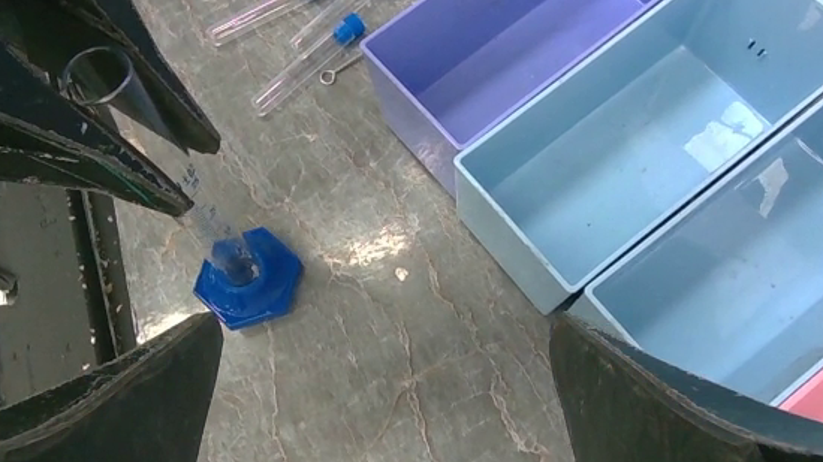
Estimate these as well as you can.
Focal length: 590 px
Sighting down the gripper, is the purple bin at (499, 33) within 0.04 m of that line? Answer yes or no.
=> No.
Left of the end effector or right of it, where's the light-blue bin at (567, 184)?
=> Right!
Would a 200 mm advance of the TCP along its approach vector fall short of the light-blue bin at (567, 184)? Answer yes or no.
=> No.
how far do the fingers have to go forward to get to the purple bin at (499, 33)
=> 9.3 in along the approach axis.
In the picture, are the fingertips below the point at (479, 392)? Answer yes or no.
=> No.
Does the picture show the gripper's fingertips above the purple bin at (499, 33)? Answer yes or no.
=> No.
